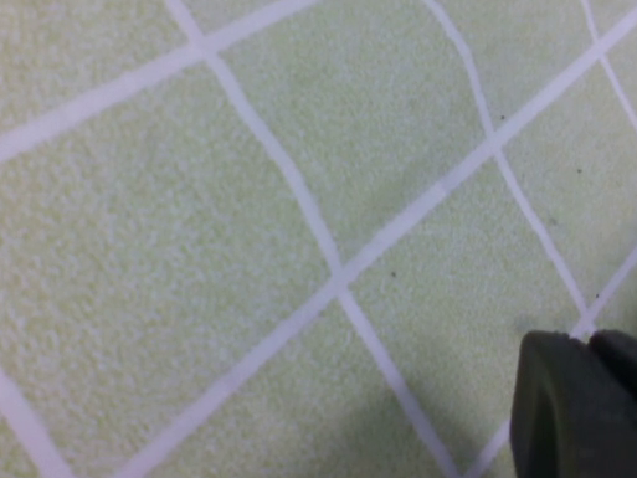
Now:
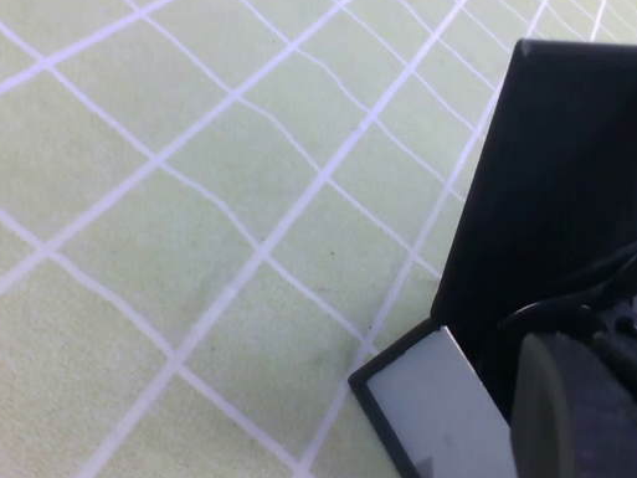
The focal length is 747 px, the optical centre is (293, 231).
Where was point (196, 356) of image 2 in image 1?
[368, 280]
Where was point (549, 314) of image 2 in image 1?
out of view
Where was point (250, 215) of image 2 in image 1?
[493, 80]
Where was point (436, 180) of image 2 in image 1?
out of view
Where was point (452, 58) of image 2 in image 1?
out of view
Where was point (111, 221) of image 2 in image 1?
[306, 30]
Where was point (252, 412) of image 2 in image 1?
[421, 386]
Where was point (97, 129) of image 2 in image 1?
out of view
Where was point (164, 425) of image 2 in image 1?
[301, 378]
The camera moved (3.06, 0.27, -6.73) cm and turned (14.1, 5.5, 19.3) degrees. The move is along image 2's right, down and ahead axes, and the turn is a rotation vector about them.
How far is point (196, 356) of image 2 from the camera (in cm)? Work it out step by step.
Same point in image 1: (368, 280)
Lens distortion: small
Without the rotation = (368, 280) rotated by (-14.1, -5.5, -19.3) degrees = (343, 450)
Shift in x = 343 − 196 = 147 px
Pixels from centre = 343 − 293 = 50 px
Depth = (focal length × move right − pixels from centre × move ahead) ÷ shift = (747 × 3.06 − 50 × (-6.73)) ÷ 147 = (2285.82 − (-336.5)) ÷ 147 = 2622.32 ÷ 147 = 17.8 cm
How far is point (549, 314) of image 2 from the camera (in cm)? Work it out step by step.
Same point in image 1: out of view, so can't triangulate
Depth by eye ≈ 19.6 cm
